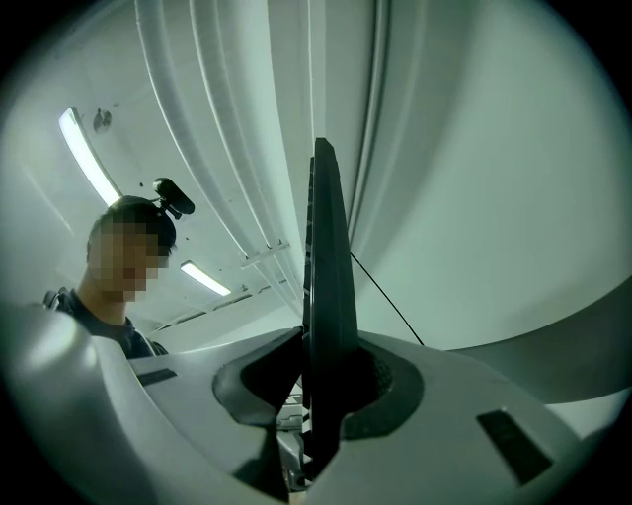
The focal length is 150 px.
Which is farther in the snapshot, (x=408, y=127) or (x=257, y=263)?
(x=257, y=263)

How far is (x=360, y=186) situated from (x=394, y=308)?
77.0 centimetres

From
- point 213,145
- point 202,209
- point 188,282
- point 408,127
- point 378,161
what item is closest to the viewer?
point 408,127

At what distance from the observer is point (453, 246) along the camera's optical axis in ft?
1.372

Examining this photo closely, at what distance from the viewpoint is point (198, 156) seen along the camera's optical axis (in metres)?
0.541

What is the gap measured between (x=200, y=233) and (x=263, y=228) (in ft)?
3.986

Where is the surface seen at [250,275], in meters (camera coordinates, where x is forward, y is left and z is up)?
(2.549, 1.163, -0.416)

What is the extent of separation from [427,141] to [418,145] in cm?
3.8

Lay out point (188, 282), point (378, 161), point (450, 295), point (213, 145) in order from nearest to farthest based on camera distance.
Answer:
point (450, 295) < point (378, 161) < point (213, 145) < point (188, 282)

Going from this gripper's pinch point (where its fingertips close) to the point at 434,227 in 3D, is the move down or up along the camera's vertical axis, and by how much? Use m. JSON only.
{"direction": "up", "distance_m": 0.149}

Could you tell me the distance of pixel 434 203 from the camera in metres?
0.436

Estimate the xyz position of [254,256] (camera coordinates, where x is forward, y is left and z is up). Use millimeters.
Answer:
(1109, 470, -34)

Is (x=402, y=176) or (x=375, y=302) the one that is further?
(x=375, y=302)

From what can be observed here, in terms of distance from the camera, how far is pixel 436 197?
0.419m

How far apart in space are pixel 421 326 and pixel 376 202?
733 mm

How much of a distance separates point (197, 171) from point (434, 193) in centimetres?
102.7

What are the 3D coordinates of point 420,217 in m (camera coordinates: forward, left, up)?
(0.523, -0.425, 0.142)

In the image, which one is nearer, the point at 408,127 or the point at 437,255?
the point at 408,127

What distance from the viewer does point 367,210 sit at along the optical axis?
81.2 centimetres

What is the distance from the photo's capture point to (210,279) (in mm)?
2069

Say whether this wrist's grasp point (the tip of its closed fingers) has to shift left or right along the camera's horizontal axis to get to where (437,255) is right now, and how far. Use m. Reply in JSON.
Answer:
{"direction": "right", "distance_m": 0.498}

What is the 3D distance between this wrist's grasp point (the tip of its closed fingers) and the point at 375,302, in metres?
1.103

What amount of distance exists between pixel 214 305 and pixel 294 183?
288.7cm

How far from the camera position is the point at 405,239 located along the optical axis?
63.7 cm

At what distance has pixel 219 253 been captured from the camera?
6.418ft

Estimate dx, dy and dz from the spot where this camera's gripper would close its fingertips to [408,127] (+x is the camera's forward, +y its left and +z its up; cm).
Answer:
(27.1, -33.1, 48.8)

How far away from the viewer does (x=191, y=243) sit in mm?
1608
